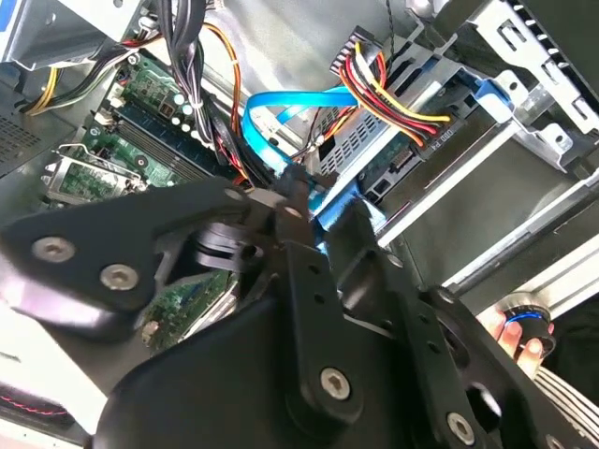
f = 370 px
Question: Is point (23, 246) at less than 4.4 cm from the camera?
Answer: no

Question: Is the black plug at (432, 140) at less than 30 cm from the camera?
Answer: yes

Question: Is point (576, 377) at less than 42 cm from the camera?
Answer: no

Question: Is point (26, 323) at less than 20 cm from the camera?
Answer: yes

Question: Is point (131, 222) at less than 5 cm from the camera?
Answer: no

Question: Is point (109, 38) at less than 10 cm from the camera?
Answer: no

